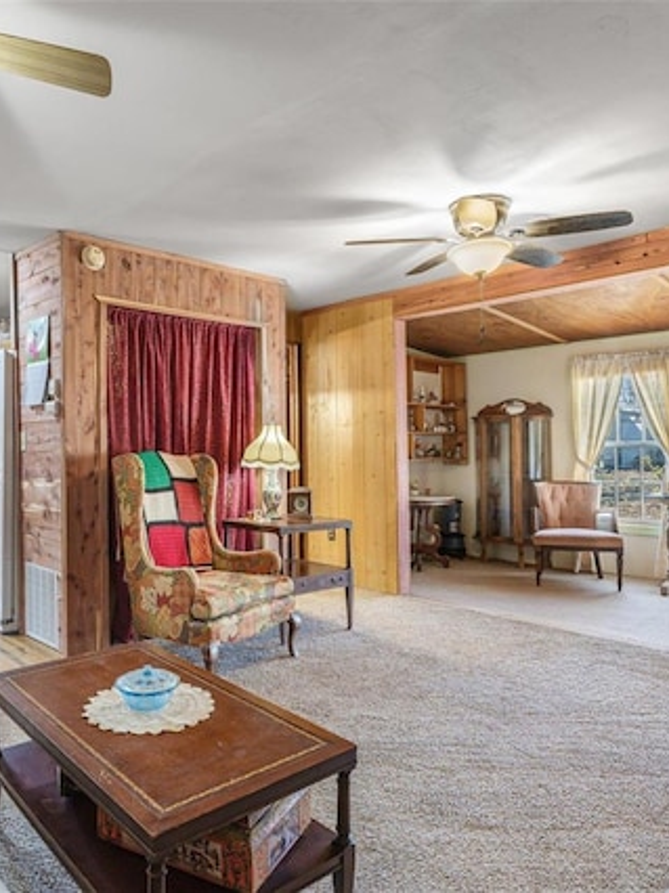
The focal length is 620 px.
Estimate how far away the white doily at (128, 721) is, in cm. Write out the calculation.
Endpoints: (82, 714), (214, 706)
Actual size ≈ 35.6 cm
Size in the image = √((214 - 82)² + (714 - 706)²) = 132 px
Depth = focal length · actual size / size in the image = 620 · 35.6 / 132 = 167.2 cm
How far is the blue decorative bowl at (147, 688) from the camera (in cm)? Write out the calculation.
Endpoints: (114, 684), (179, 684)
Actual size ≈ 17.6 cm
Size in the image = 179 - 114 = 65 px
Depth = focal length · actual size / size in the image = 620 · 17.6 / 65 = 167.9 cm
